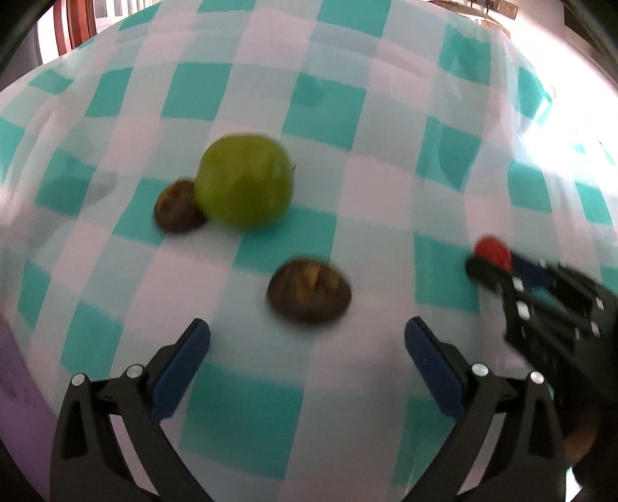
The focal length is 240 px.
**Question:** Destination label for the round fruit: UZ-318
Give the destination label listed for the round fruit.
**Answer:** The destination label for the round fruit is UZ-318.

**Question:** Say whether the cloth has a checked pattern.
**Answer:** Yes, it does.

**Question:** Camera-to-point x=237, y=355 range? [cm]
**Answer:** About 10.8 cm.

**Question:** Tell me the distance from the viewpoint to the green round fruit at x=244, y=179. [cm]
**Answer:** About 10.9 cm.

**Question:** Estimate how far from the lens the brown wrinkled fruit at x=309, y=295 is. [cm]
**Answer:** About 11.0 cm.

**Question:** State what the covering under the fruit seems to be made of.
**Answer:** It seems to be made of fabric.

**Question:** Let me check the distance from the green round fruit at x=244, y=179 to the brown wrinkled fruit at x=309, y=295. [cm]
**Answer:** About 6.4 cm.

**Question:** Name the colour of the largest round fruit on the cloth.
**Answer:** Green.

